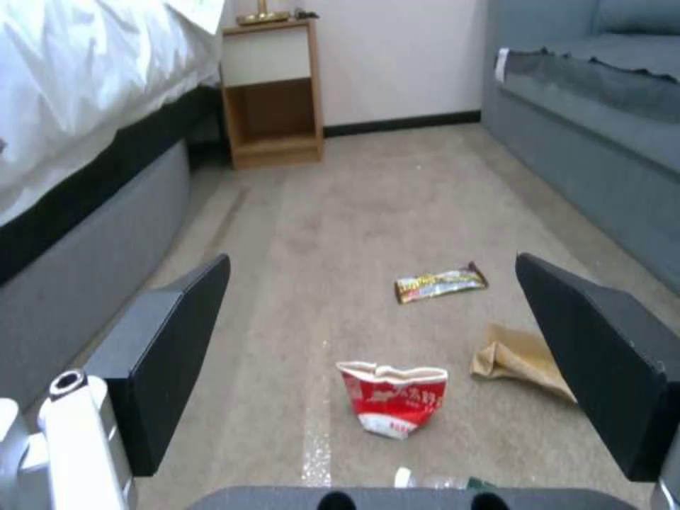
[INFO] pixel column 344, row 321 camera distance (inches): 29.4
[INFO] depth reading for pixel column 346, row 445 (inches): 20.9
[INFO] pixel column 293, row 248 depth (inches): 39.5
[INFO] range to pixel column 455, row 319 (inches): 28.3
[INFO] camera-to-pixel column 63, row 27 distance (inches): 25.7
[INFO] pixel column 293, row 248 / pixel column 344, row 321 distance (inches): 12.6
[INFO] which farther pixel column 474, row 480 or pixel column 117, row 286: pixel column 117, row 286
